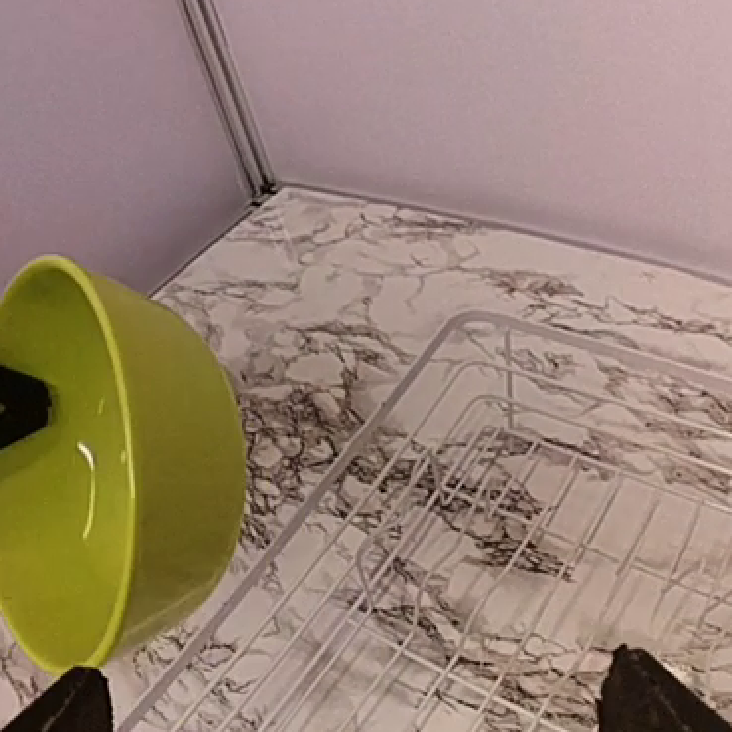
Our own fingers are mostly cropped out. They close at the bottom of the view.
The lateral offset of the pale green bowl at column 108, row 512 from the gripper fingertips is 7.9 cm to the left.
Aligning the TCP with the rack at column 556, row 496 requires a shift to the right.
The forward offset of the rack at column 556, row 496 from the gripper's fingertips along the approach axis is 29.7 cm.
